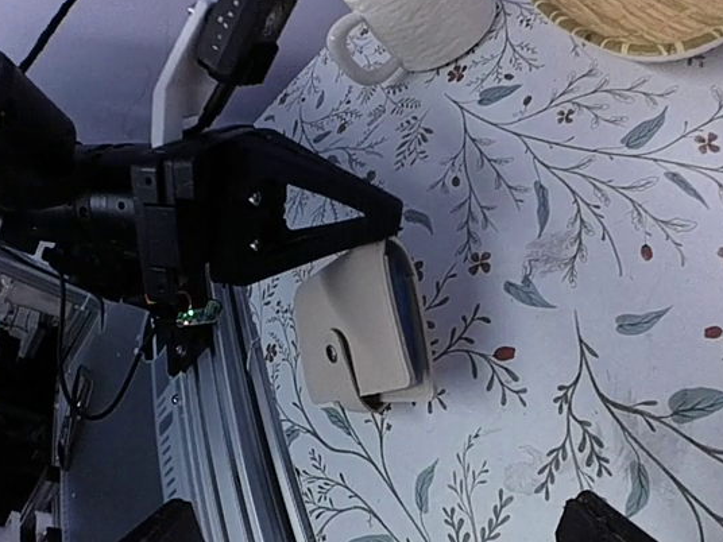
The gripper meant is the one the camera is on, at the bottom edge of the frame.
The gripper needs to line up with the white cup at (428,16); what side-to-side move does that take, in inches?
1.5 in to the right

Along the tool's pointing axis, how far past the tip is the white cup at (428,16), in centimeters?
28.3 cm

